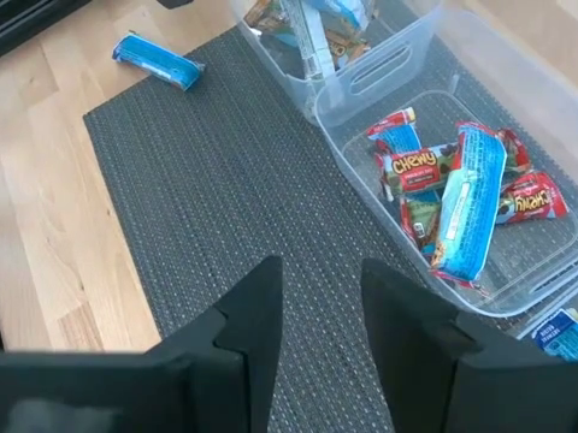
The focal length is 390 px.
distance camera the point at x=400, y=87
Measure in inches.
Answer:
Approximately 14.6 in
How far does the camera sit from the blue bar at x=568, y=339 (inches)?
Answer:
Approximately 10.3 in
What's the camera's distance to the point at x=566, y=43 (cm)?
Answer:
Approximately 35.5 cm
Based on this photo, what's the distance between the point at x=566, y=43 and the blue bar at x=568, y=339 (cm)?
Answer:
Approximately 26.5 cm
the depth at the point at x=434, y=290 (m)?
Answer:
Approximately 0.301 m
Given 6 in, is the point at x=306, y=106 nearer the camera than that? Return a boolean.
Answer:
False
